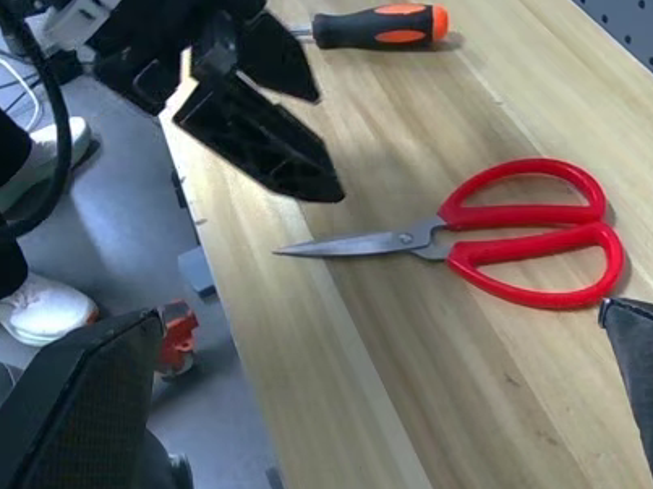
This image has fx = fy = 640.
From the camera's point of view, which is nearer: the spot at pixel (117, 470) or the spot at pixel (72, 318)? Between the spot at pixel (117, 470) and the spot at pixel (72, 318), the one that comes first in depth is the spot at pixel (117, 470).
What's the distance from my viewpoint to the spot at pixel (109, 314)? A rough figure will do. Measured from the camera, the spot at pixel (109, 314) is 117cm away.
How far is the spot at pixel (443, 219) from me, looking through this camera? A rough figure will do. Measured from the camera, the spot at pixel (443, 219) is 32cm away.
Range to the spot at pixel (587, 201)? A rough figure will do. The spot at pixel (587, 201) has a depth from the camera of 33cm.
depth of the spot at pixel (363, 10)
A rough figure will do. Seen from the camera, the spot at pixel (363, 10) lies at a depth of 42cm.
